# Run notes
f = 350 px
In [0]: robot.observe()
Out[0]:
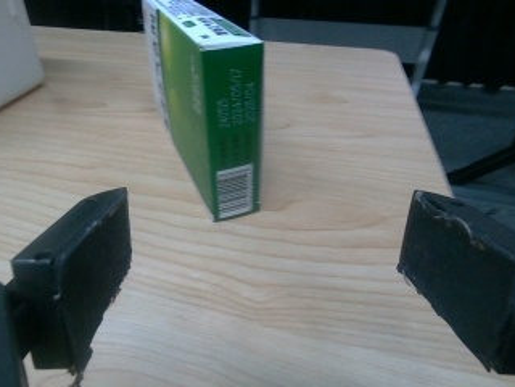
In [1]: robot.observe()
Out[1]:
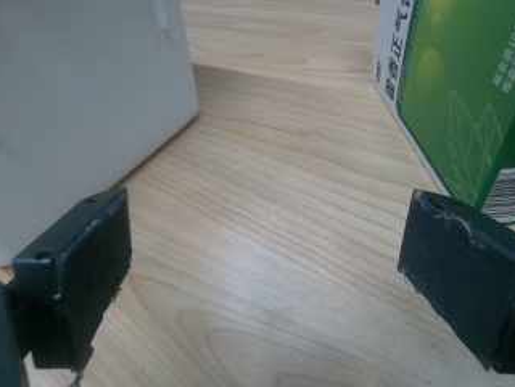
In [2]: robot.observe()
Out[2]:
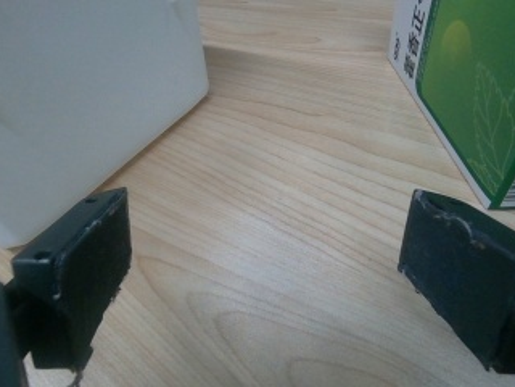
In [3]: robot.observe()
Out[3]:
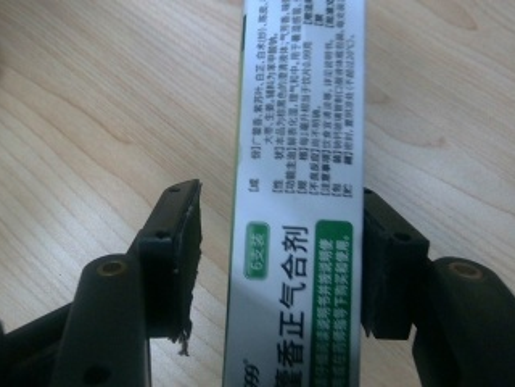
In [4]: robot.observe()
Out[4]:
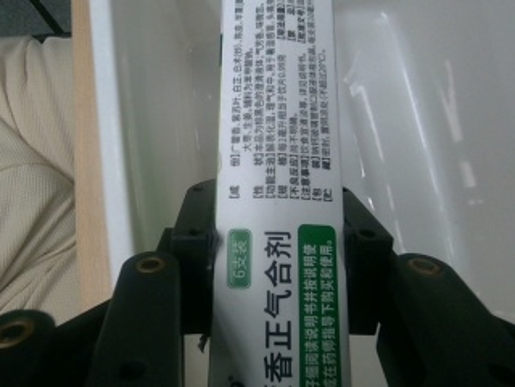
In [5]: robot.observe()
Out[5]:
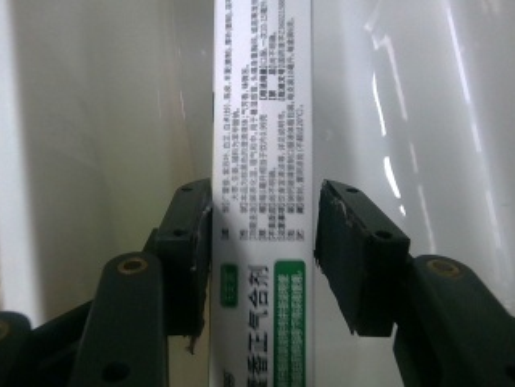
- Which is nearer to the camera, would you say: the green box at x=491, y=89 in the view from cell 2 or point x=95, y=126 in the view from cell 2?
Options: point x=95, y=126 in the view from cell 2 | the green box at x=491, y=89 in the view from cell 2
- the green box at x=491, y=89 in the view from cell 2
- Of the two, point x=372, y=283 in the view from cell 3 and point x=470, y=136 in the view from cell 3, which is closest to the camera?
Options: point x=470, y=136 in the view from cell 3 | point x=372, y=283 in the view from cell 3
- point x=372, y=283 in the view from cell 3
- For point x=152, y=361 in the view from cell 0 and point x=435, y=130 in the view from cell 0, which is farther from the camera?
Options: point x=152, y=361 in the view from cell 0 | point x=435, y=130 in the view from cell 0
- point x=435, y=130 in the view from cell 0
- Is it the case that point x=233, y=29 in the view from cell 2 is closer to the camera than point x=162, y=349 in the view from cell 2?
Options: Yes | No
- No
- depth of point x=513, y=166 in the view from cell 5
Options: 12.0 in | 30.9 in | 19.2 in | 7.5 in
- 7.5 in
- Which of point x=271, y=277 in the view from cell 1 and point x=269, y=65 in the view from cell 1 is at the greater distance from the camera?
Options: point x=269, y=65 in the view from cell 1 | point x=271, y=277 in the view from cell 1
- point x=269, y=65 in the view from cell 1
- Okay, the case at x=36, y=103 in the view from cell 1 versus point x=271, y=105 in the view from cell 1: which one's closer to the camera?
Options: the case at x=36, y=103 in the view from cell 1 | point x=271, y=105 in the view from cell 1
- the case at x=36, y=103 in the view from cell 1
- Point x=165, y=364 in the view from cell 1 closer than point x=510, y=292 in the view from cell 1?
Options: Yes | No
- No
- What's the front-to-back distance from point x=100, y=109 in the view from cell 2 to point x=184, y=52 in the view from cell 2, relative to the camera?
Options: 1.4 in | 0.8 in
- 1.4 in
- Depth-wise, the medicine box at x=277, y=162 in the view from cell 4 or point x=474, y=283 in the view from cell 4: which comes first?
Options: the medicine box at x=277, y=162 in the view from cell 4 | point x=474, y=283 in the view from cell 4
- the medicine box at x=277, y=162 in the view from cell 4
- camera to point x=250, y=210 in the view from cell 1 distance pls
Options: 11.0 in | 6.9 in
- 6.9 in
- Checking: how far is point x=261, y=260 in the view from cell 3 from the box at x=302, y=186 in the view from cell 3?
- 0.7 in
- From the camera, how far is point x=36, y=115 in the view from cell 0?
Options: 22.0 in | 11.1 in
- 11.1 in
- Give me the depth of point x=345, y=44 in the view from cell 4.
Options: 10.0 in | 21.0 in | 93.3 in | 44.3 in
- 10.0 in
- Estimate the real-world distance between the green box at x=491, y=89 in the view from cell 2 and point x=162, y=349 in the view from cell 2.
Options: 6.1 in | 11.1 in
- 6.1 in
